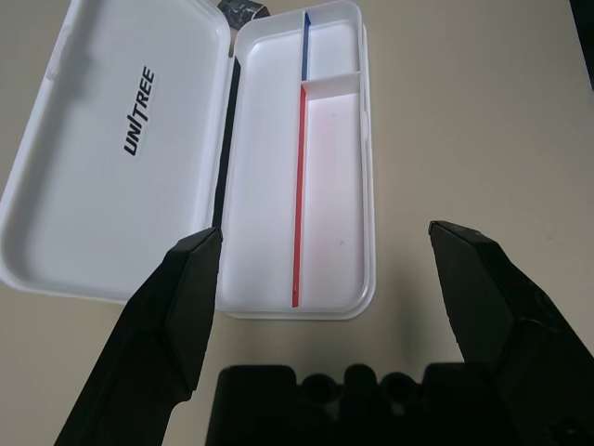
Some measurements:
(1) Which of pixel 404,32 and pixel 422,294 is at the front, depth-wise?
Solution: Pixel 422,294.
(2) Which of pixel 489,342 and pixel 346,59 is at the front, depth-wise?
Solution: Pixel 489,342.
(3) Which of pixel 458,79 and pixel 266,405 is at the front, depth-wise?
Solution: Pixel 266,405.
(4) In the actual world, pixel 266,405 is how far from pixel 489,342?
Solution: 2.2 inches.
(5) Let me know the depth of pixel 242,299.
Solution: 7.4 inches.
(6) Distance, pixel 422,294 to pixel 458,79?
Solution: 5.0 inches.
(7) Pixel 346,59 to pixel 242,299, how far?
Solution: 6.4 inches.
